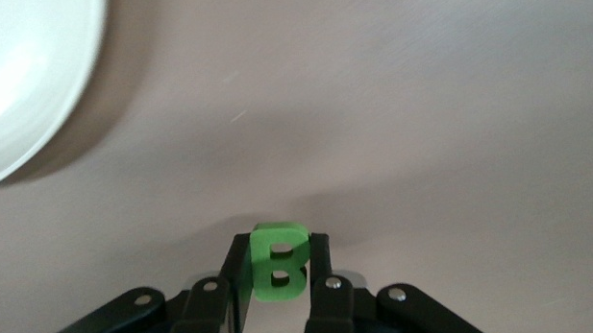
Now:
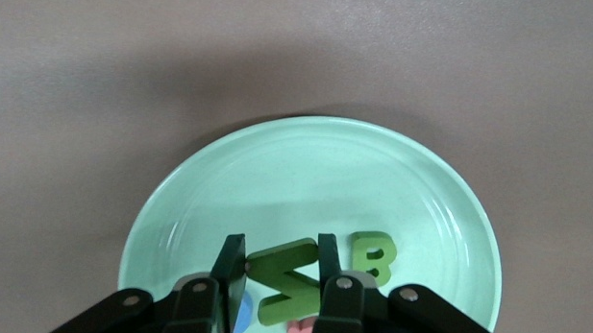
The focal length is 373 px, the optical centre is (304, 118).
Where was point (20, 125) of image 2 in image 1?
[588, 12]
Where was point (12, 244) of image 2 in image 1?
[568, 149]
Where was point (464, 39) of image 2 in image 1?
out of view
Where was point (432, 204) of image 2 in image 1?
out of view
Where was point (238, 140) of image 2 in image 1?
out of view
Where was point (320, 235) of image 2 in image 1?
on the gripper
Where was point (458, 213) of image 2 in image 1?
out of view
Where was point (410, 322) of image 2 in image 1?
on the gripper
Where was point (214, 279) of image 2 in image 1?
on the gripper
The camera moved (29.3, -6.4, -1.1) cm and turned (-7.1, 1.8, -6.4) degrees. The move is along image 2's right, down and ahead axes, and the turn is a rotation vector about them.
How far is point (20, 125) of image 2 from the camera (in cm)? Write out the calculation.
Match in image 1: (588, 12)
Lens distortion: small
Without the rotation = (588, 12) rotated by (7.1, -1.8, 6.4) degrees = (593, -4)
Disparity in x = 593 - 20 = 573 px
Pixels from centre = 593 - 304 = 289 px
Depth = (focal length * move right - pixels from centre * move ahead) / disparity = (373 * 29.3 - 289 * (-1.1)) / 573 = (10928.9 - (-317.9)) / 573 = 11246.8 / 573 = 19.6 cm
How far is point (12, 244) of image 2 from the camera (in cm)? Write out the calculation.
Match in image 1: (568, 149)
Lens distortion: small
Without the rotation = (568, 149) rotated by (7.1, -1.8, 6.4) degrees = (547, 130)
Disparity in x = 547 - 12 = 535 px
Pixels from centre = 547 - 304 = 243 px
Depth = (focal length * move right - pixels from centre * move ahead) / disparity = (373 * 29.3 - 243 * (-1.1)) / 535 = (10928.9 - (-267.3)) / 535 = 11196.2 / 535 = 20.9 cm
